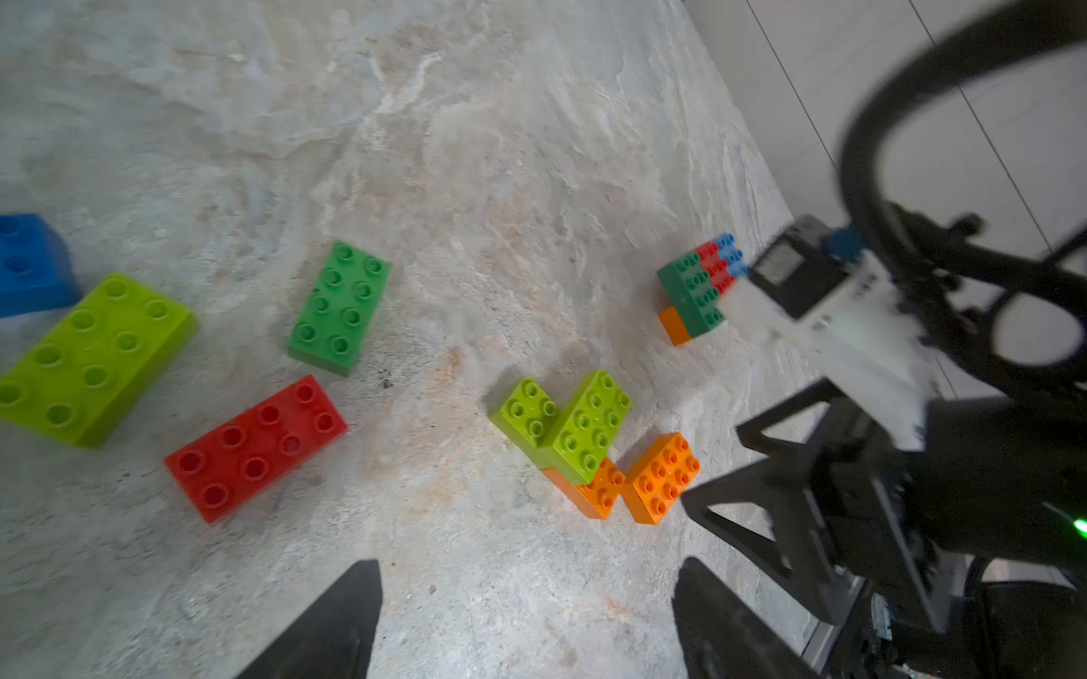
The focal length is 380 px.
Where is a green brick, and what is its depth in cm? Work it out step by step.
Pixel: (341, 306)
Edges: (316, 366), (364, 251)
Size in the image = sqrt((364 - 316)^2 + (366 - 251)^2) = 125 px
Actual size ≈ 6.4 cm
Depth = focal length * actual size / size in the image = 380 * 6.4 / 125 = 19.5 cm
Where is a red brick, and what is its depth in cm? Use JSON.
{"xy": [256, 448], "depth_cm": 16.7}
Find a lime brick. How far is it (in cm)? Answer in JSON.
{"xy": [97, 357], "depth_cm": 15.1}
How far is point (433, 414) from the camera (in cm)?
22.4
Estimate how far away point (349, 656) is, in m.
0.078
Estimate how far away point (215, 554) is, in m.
0.164
